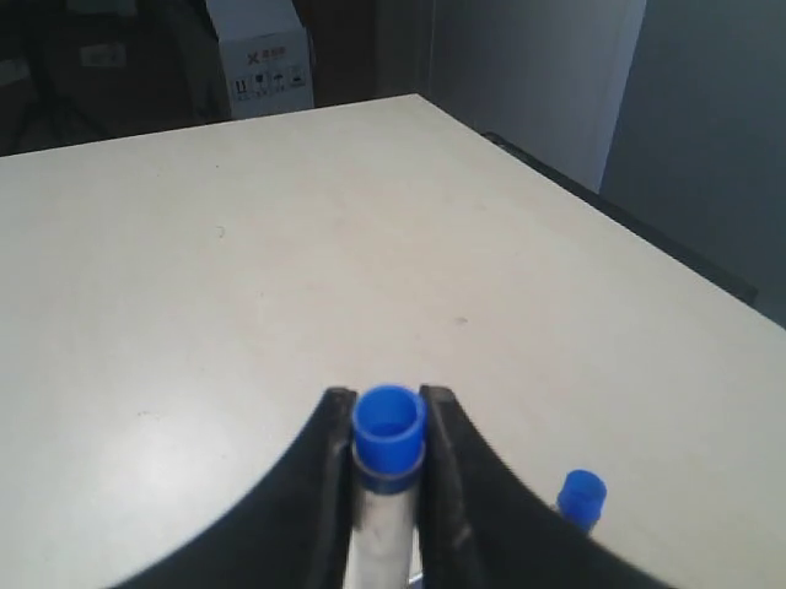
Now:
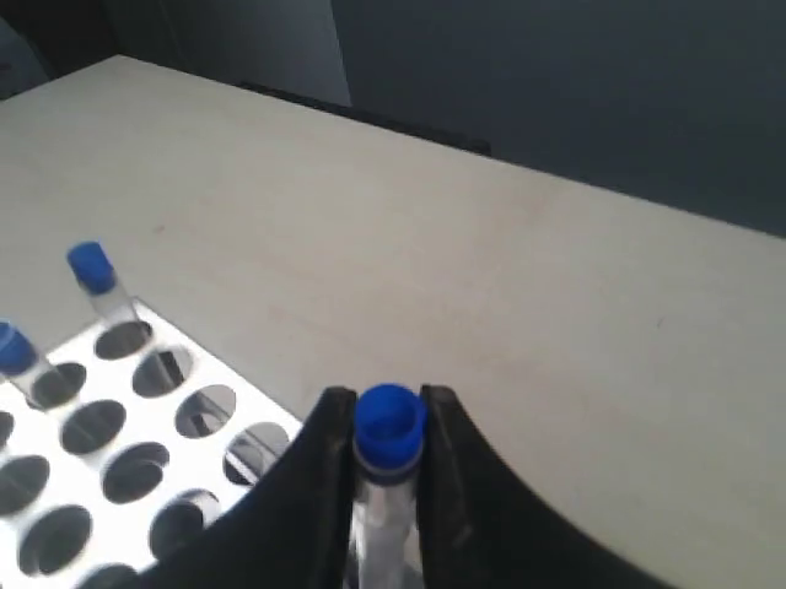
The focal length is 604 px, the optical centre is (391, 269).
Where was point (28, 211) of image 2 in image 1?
[333, 250]
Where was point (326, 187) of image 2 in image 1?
[648, 339]
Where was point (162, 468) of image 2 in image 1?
out of view
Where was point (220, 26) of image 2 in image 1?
[485, 71]
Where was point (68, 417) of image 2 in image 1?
out of view
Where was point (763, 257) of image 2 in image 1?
out of view
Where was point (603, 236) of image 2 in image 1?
out of view
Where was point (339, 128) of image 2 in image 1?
[658, 263]
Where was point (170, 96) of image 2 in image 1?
[467, 159]
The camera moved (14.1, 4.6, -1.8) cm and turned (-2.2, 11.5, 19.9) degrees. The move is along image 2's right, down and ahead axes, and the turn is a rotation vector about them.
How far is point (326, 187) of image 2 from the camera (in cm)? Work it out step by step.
Same point in image 1: (648, 339)
Lens distortion: small
Corrected for the turn = (648, 339) rotated by (2.2, -11.5, -19.9) degrees = (520, 247)
Disparity in x = 520 - 326 = 194 px
Pixels from centre = 520 - 391 = 129 px
Depth = (focal length × move right - pixels from centre × move ahead) / disparity = (604 × 14.1 - 129 × (-1.8)) / 194 = (8516.4 - (-232.2)) / 194 = 8748.6 / 194 = 45.1 cm
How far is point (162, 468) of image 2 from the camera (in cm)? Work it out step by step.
Same point in image 1: out of view, so can't triangulate
Estimated depth ≈ 18.7 cm
